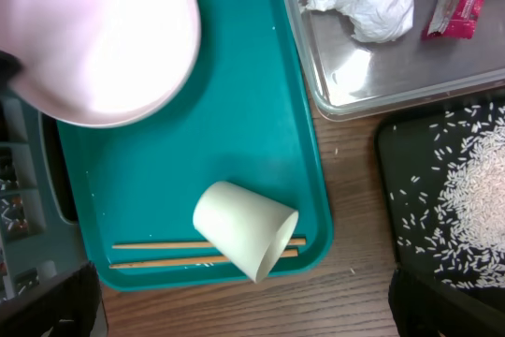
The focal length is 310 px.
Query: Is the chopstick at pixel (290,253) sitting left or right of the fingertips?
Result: Right.
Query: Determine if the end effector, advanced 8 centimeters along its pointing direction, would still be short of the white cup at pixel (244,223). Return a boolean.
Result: True
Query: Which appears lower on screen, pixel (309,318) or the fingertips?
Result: Pixel (309,318).
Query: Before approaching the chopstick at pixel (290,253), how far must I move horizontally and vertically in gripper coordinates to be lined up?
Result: 4.8 centimeters right / 14.6 centimeters down.
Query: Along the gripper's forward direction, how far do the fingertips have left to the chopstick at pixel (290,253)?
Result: 18.4 centimeters.
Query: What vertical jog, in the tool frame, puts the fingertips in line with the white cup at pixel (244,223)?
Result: 8.4 centimeters down.
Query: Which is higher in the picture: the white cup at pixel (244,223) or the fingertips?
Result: The white cup at pixel (244,223).
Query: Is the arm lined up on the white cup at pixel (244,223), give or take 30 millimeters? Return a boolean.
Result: False
